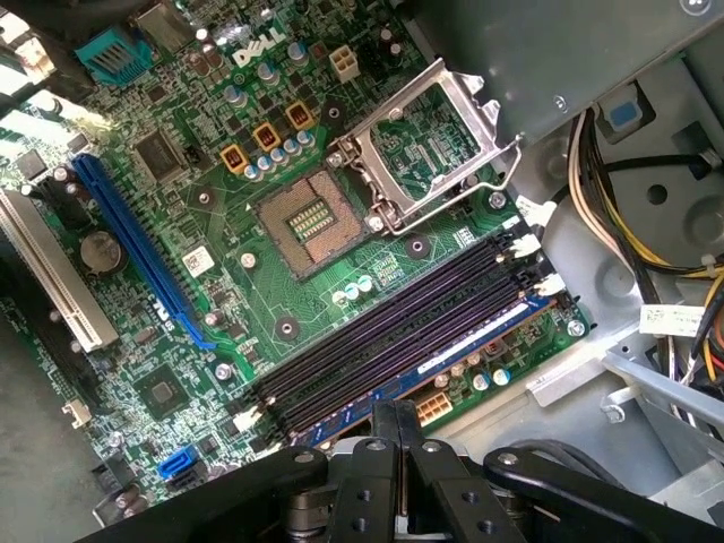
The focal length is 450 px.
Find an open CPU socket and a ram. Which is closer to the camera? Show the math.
Open CPU socket: pixel (311, 221), depth ≈ 21.6 cm
Ram: pixel (457, 350), depth ≈ 19.1 cm
Compare the depths: 19.1 < 21.6
Answer: ram
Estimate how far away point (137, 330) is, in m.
0.224
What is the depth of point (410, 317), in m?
0.213
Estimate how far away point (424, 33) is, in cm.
21.6
